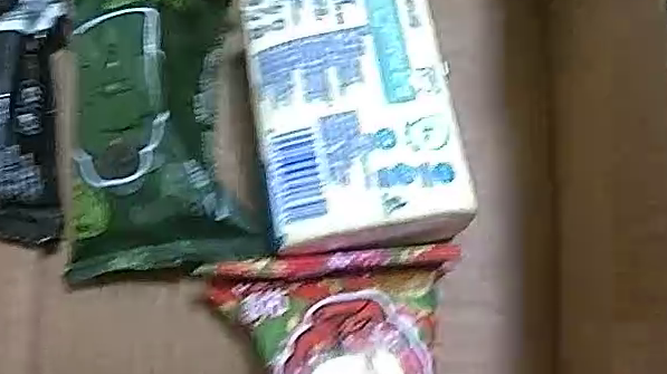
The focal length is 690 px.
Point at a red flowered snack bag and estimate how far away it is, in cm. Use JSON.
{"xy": [344, 324], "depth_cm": 20.0}
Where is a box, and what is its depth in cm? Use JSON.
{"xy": [356, 127], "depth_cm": 19.8}
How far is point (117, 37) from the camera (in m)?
0.200
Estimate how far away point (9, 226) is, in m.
0.224
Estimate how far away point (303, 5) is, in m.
0.205
